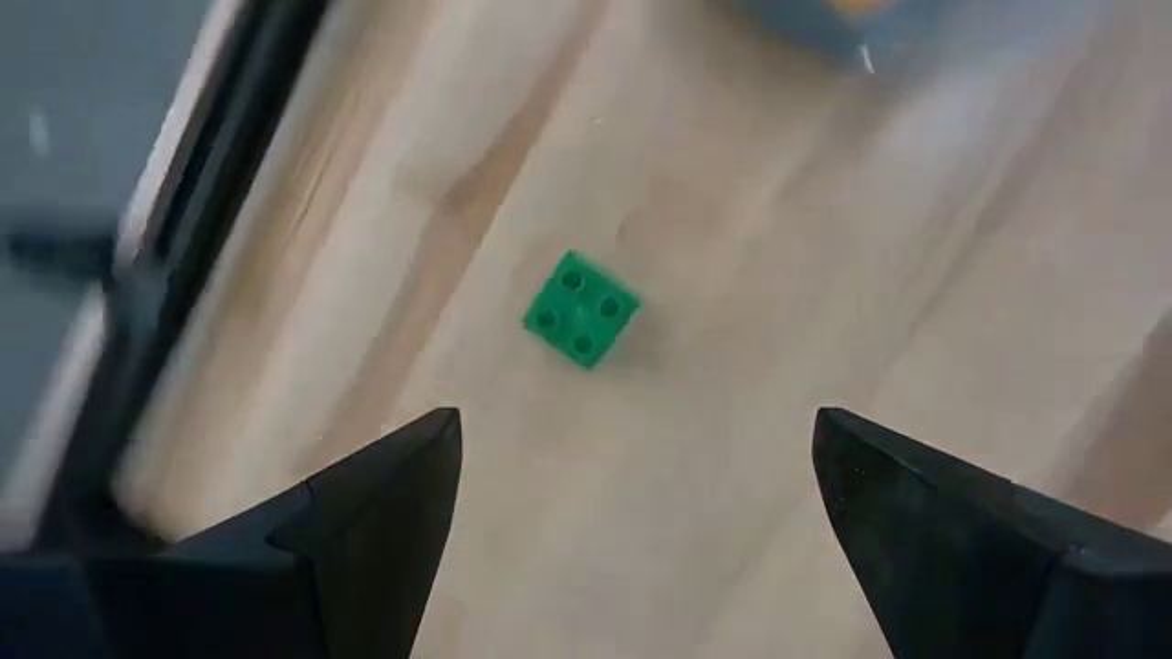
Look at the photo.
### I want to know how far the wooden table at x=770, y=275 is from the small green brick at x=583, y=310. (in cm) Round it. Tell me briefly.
7 centimeters or so.

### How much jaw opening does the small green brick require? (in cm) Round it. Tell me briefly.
Somewhere near 3 centimeters.

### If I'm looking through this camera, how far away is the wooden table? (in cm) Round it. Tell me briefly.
Somewhere near 22 centimeters.

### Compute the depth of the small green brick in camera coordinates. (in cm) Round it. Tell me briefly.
Close to 21 centimeters.

